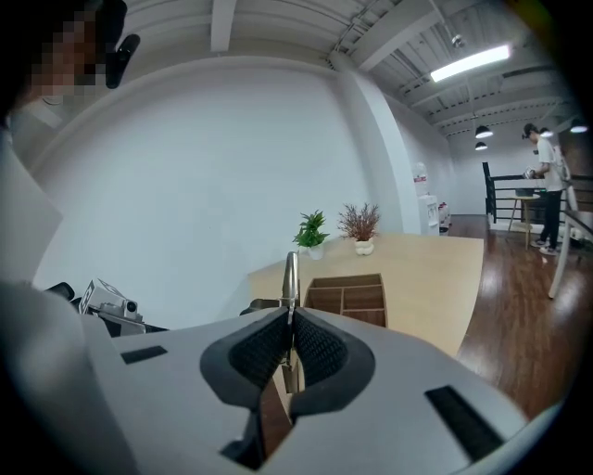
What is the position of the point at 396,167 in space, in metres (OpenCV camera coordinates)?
(1.020, -0.716, 1.138)

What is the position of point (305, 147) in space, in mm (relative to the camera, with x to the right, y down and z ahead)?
(86, -755, 1031)

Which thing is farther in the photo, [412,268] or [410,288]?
[412,268]

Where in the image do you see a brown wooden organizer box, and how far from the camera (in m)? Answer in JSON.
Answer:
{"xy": [348, 300], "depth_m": 0.323}

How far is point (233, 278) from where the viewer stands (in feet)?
2.99

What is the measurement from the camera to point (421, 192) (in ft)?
4.68

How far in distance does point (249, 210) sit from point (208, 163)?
1.414ft

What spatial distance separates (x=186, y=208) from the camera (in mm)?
767

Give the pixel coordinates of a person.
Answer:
(548, 183)

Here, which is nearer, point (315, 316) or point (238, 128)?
point (315, 316)

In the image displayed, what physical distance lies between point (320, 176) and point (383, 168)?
710mm

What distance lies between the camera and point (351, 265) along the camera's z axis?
64.6 centimetres

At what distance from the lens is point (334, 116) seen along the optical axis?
3.684 feet

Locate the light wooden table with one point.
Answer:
(435, 270)

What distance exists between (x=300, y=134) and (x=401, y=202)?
1156mm

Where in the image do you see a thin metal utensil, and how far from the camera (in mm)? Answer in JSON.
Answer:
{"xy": [291, 272], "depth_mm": 141}

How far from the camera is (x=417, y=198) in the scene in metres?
1.33

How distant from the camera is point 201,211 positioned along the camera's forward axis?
31.69 inches

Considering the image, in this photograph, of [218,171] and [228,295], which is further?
[228,295]

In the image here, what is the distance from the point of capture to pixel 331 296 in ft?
1.12

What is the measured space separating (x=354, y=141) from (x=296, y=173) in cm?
82.3
